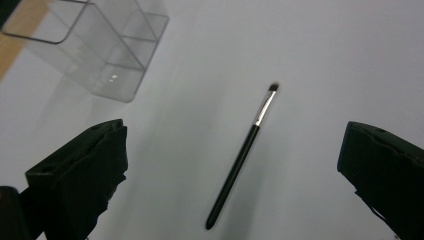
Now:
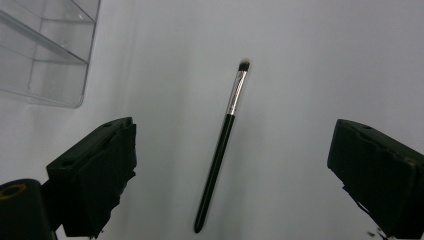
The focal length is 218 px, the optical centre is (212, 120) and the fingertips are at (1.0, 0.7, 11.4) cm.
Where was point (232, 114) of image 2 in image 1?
[257, 125]
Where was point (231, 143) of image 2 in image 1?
[253, 151]
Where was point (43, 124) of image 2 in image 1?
[98, 112]
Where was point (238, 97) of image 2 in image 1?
[265, 111]
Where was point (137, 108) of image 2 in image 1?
[176, 109]
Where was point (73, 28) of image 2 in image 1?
[140, 44]
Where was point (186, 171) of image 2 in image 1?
[208, 170]
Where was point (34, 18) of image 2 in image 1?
[115, 34]
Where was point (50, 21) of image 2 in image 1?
[126, 37]
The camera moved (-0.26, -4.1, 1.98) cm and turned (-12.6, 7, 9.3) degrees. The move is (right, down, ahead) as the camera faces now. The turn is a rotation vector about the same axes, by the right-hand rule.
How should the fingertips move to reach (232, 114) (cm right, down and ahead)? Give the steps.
In image 1: (257, 125)
Lens distortion: small
Corrected for the turn = (257, 125) rotated by (12.6, -7, -9.3) degrees = (227, 72)
Parallax in y = 72 - 114 = -42 px
Pixels from centre = 72 - 120 = -48 px
Depth = (focal length × move down - pixels from centre × move ahead) / parallax = (218 × (-4.1) - (-48) × 1.98) / (-42) = (-893.8 - (-95.04)) / (-42) = -798.76 / (-42) = 19.0 cm
Right of the camera = (x - centre x) × depth / focal length = (232 - 212) × 19.0 / 218 = 1.7 cm
Down from the camera = (y - centre y) × depth / focal length = (114 - 120) × 19.0 / 218 = -0.5 cm
Offset = (right, down, depth) - fingertips = (1.7, -0.5, 19.0) - (1.0, 0.7, 11.4) = (0.7, -1.2, 7.6) cm
Would the fingertips close on that exact spot? no
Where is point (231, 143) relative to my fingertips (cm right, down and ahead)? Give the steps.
In image 1: (253, 151)
Lens distortion: small
Corrected for the turn = (253, 151) rotated by (12.6, -7, -9.3) degrees = (226, 98)
Parallax in y = 98 - 143 = -45 px
Pixels from centre = 98 - 120 = -22 px
Depth = (focal length × move down - pixels from centre × move ahead) / parallax = (218 × (-4.1) - (-22) × 1.98) / (-45) = (-893.8 - (-43.56)) / (-45) = -850.24 / (-45) = 18.9 cm
Right of the camera = (x - centre x) × depth / focal length = (231 - 212) × 18.9 / 218 = 1.6 cm
Down from the camera = (y - centre y) × depth / focal length = (143 - 120) × 18.9 / 218 = 2.0 cm
Offset = (right, down, depth) - fingertips = (1.6, 2.0, 18.9) - (1.0, 0.7, 11.4) = (0.6, 1.3, 7.5) cm
Would the fingertips close on that exact spot? no
